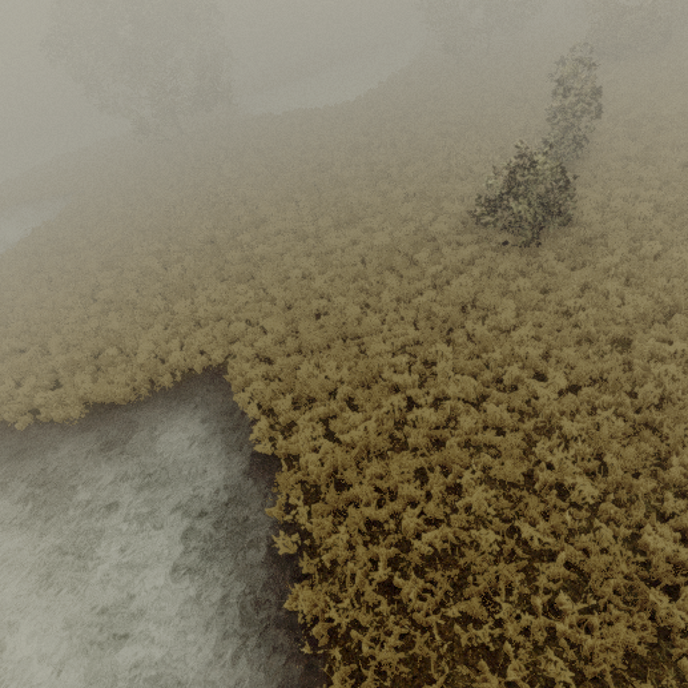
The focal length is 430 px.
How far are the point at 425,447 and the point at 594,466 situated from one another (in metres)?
3.25

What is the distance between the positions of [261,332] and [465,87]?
31.6 m

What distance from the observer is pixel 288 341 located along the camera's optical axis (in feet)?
42.8

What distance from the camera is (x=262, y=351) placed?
12948 mm

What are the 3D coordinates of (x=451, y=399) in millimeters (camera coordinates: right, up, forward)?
(2504, -1308, 9837)

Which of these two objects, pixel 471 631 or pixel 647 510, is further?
pixel 647 510

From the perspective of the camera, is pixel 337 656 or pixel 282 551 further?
pixel 282 551

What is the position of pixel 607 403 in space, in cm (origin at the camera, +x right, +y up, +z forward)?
(563, -129, 904)

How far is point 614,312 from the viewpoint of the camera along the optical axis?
1098 cm

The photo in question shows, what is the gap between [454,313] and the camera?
12.0m

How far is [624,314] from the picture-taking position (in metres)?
11.0

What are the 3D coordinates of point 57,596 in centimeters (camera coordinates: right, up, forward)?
(-593, -526, 871)

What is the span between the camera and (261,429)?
10659mm

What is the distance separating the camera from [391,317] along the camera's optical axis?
12.8 meters

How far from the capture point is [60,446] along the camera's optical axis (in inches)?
475

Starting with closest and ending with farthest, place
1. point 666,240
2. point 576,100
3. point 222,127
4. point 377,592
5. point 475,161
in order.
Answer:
point 377,592 < point 666,240 < point 576,100 < point 475,161 < point 222,127

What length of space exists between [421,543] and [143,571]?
576cm

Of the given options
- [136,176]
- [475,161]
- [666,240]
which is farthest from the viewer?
[136,176]

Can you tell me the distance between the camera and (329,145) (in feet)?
93.6

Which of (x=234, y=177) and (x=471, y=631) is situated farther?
(x=234, y=177)
